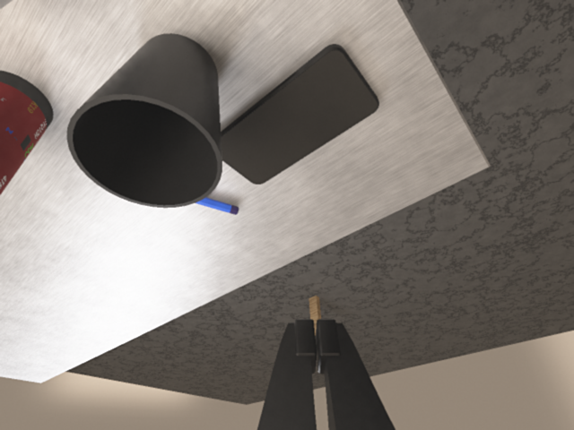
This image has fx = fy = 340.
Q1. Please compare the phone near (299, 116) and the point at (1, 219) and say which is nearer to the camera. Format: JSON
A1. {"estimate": "phone near (299, 116)"}

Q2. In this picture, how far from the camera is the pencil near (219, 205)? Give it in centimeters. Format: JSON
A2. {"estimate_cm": 39.2}

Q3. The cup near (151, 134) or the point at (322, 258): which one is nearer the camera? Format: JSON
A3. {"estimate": "cup near (151, 134)"}

